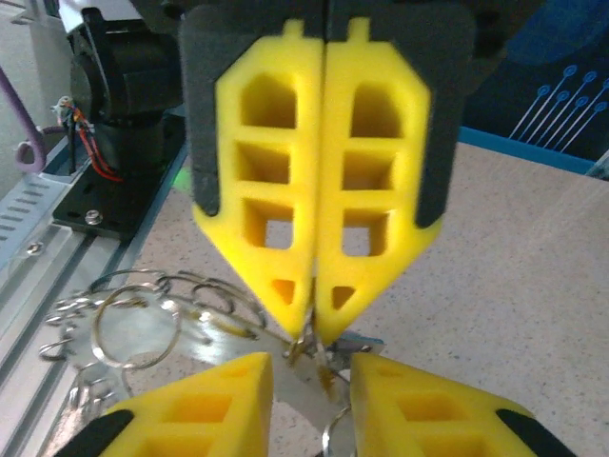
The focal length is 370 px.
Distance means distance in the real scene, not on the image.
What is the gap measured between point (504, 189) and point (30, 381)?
0.589 meters

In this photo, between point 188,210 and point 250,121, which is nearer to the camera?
point 250,121

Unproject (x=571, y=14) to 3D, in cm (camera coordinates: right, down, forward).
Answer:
(39.0, -31.9, 54.2)

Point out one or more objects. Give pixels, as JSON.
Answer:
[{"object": "flat metal key", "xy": [306, 386]}]

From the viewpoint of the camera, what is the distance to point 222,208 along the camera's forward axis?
0.249ft

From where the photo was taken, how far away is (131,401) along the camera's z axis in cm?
6.8

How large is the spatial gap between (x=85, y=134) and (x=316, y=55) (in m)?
0.335

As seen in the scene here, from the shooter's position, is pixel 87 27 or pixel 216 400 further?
pixel 87 27

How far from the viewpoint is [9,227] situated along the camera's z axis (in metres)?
0.314

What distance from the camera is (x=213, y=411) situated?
0.237 ft

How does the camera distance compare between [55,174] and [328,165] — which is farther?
[55,174]

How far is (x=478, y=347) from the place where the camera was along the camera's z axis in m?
0.349

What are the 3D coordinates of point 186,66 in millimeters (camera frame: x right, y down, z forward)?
(-22, -31, 69)

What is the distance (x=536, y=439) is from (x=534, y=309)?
1.337ft

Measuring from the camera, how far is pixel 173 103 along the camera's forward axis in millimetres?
322

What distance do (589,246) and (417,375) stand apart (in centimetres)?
56.4

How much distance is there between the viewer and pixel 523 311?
0.394 m

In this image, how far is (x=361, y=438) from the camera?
0.082m
